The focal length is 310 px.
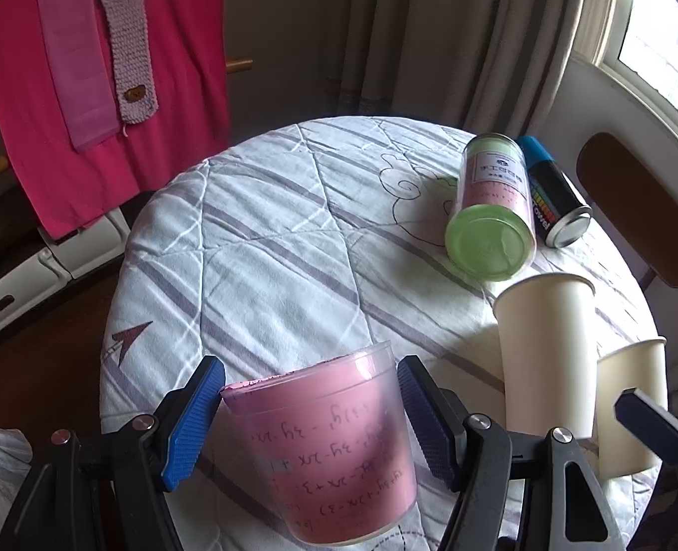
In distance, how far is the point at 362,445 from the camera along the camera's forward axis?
8.3 cm

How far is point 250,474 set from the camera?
119 mm

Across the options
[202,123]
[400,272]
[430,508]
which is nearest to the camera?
[430,508]

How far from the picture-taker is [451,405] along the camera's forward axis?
0.09 m

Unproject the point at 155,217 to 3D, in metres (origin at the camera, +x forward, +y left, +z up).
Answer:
(0.211, 0.145, 0.048)

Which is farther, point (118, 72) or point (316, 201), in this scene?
point (118, 72)

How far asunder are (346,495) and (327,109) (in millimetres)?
1383

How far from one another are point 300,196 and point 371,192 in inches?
2.37

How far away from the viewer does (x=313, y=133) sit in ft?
1.01

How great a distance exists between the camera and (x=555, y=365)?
0.12 meters

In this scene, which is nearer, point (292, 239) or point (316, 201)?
point (292, 239)

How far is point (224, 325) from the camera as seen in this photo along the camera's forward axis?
16.4 cm

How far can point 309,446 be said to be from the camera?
8.0 cm

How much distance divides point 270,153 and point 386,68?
892 mm

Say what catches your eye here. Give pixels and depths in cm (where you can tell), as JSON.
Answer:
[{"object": "pink towel rack", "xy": [91, 77], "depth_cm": 45.6}, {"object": "chair", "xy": [635, 202]}, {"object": "blue-capped spray can", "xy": [555, 197], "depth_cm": 23.3}, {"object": "pink translucent cup", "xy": [331, 451], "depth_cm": 8.0}, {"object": "quilted table", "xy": [266, 232], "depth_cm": 21.0}, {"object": "green-lidded pink canister", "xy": [490, 212], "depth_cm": 17.6}]

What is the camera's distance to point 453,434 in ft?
0.23

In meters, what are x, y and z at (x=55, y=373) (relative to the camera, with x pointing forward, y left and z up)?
(0.679, 0.971, -0.342)
